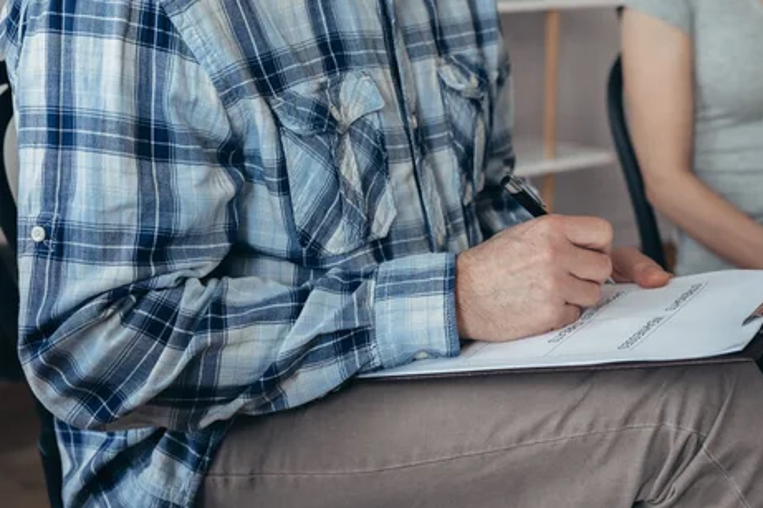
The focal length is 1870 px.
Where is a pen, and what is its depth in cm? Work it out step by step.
Location: (528, 199)
Edge pixels: (503, 177), (614, 283)
Size in the image = sqrt((614 - 503)^2 + (283 - 177)^2) = 153 px
Real size: about 11.9 cm
Distance from the camera = focal length * real size / size in the image = 1870 * 11.9 / 153 = 145.4 cm
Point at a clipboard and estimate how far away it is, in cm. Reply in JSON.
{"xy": [752, 351], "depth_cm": 110.2}
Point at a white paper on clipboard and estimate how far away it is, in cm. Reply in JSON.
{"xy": [633, 328], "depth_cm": 118.1}
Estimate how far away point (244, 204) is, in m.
1.238
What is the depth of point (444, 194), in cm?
137.8
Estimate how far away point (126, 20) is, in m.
1.161
